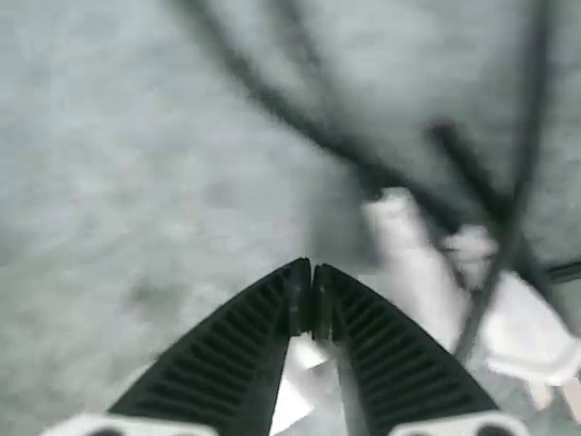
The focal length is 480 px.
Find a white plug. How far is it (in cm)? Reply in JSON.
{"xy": [424, 291], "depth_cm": 11.9}
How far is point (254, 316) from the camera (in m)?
0.103
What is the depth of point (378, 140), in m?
0.110
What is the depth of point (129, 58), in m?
0.102
